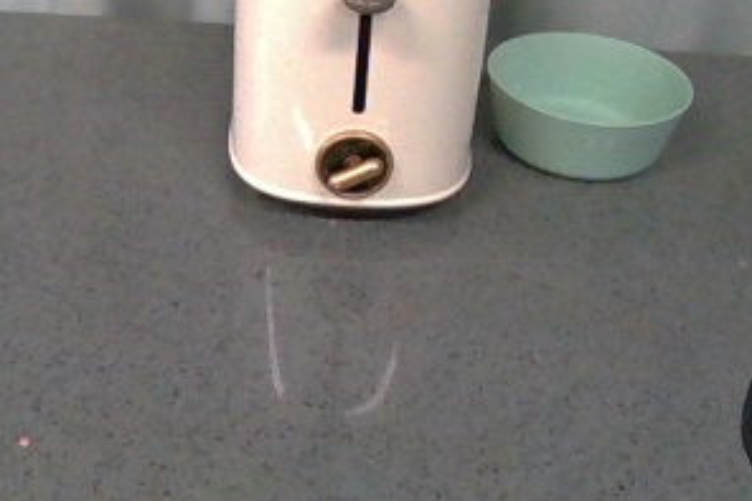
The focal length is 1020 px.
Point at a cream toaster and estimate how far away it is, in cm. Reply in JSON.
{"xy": [359, 13], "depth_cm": 48.0}
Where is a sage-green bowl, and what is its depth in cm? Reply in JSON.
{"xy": [585, 128], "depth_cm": 56.5}
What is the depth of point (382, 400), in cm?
44.0
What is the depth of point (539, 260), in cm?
52.8
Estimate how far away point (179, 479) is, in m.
0.403
